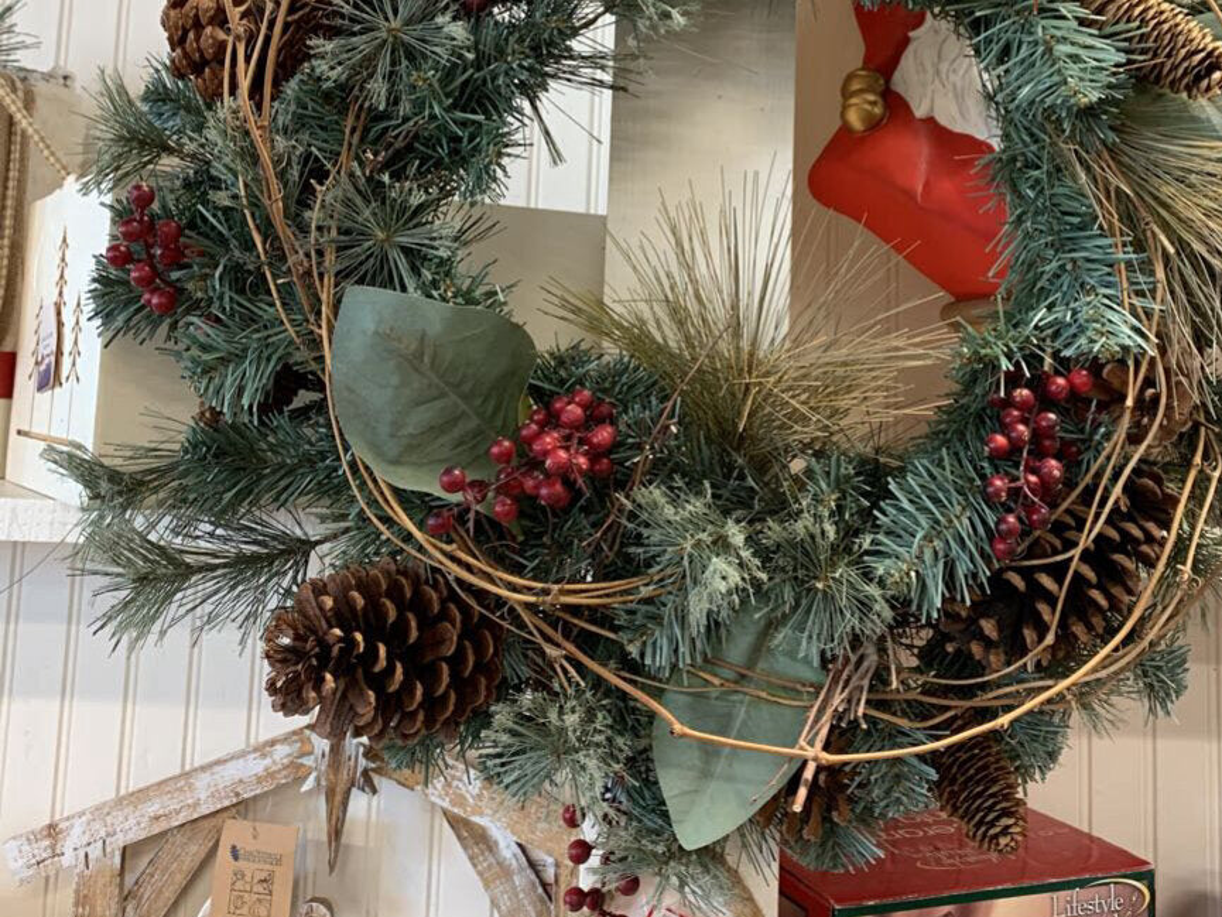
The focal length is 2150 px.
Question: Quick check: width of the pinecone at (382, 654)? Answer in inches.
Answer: 4.1 inches, roughly.

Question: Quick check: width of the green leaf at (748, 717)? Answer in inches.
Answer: 2.6 inches, roughly.

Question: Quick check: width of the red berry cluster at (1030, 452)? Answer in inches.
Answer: 1.6 inches, roughly.

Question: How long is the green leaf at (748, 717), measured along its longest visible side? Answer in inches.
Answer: Estimated 4.2 inches.

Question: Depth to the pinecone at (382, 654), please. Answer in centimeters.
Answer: About 93.6 centimeters from the camera.

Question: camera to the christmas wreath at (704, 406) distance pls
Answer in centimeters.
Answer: The christmas wreath at (704, 406) sits about 100.4 centimeters away.

